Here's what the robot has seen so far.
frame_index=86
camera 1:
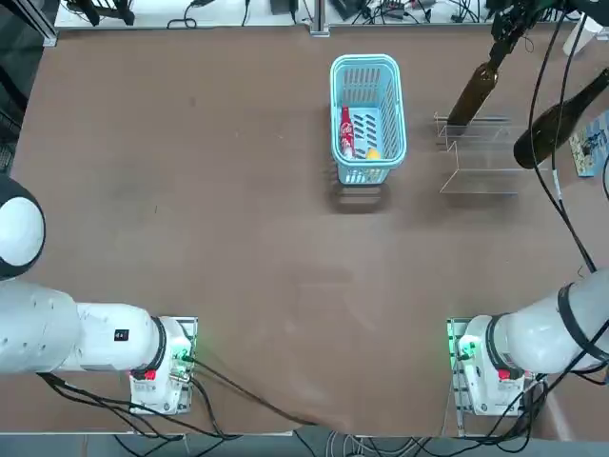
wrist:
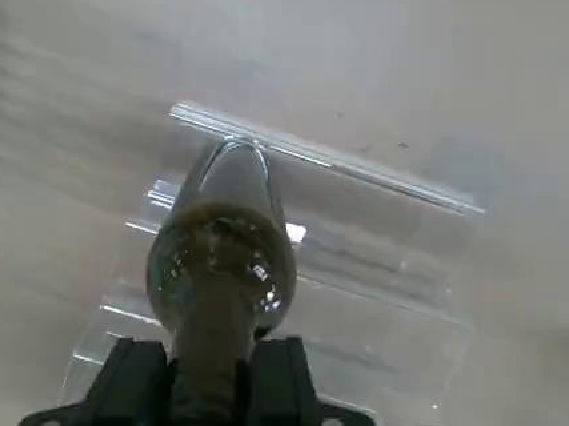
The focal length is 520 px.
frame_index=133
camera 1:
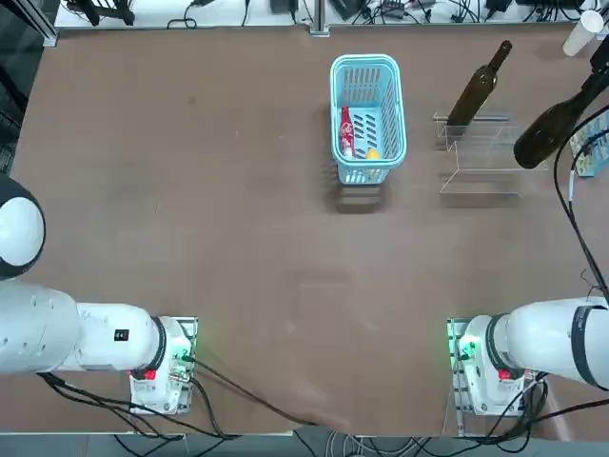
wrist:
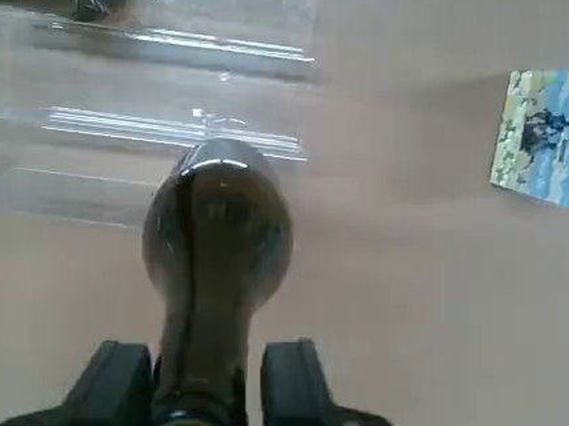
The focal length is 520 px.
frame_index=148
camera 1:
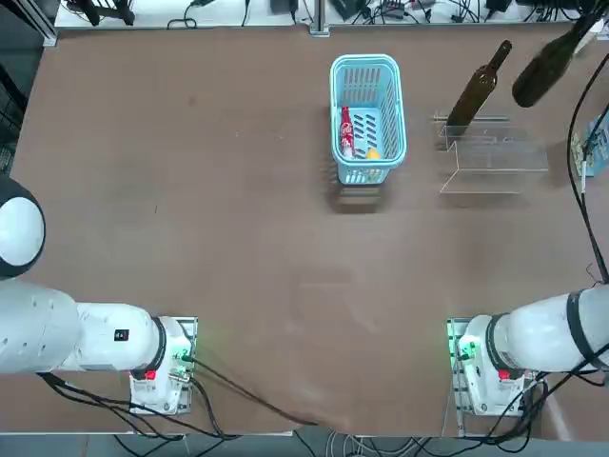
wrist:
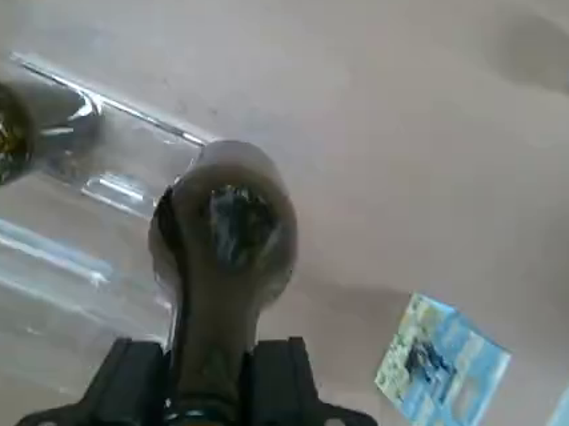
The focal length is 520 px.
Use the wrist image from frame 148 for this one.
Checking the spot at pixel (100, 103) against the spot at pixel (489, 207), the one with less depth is the spot at pixel (100, 103).
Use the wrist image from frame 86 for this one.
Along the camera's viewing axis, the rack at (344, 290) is 50.0cm out.
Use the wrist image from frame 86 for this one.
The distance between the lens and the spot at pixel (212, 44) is 43.4cm.
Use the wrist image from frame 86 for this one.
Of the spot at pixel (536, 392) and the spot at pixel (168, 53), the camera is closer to the spot at pixel (168, 53).
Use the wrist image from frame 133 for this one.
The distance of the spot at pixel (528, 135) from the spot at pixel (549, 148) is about 3.4cm.
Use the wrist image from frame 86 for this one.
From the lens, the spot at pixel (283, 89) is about 44.8cm away.
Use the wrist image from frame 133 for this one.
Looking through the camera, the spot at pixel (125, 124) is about 52.8cm away.
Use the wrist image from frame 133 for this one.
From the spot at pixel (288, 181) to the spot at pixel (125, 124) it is 18.3cm.
